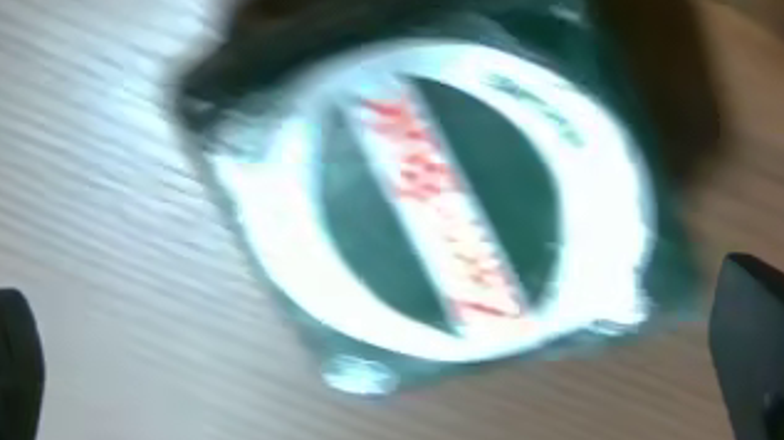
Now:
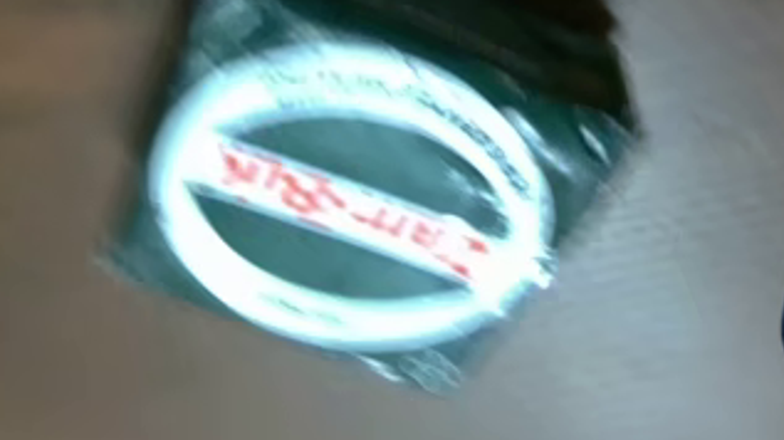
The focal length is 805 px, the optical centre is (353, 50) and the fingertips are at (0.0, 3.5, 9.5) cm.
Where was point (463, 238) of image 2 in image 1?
[502, 298]
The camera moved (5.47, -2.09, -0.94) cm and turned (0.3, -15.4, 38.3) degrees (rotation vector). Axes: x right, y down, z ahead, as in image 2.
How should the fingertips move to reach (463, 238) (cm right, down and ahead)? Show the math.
Match in image 1: (502, 298)
Lens distortion: small
Corrected for the turn = (502, 298) rotated by (-0.3, 15.4, -38.3) degrees = (872, 93)
Disparity in x = 872 - 463 = 409 px
Pixels from centre = 872 - 353 = 519 px
Depth = (focal length * move right - pixels from centre * move ahead) / disparity = (805 * 5.47 - 519 * (-0.94)) / 409 = (4403.35 - (-487.86)) / 409 = 4891.21 / 409 = 12.0 cm
Right of the camera = (x - centre x) * depth / focal length = (463 - 353) * 12.0 / 805 = 1.6 cm
Down from the camera = (y - centre y) * depth / focal length = (238 - 50) * 12.0 / 805 = 2.8 cm
From the fingertips = (right, down, depth) - fingertips = (1.6, 2.8, 12.0) - (0.0, 3.5, 9.5) = (1.6, -0.7, 2.5) cm
Between the fingers? no
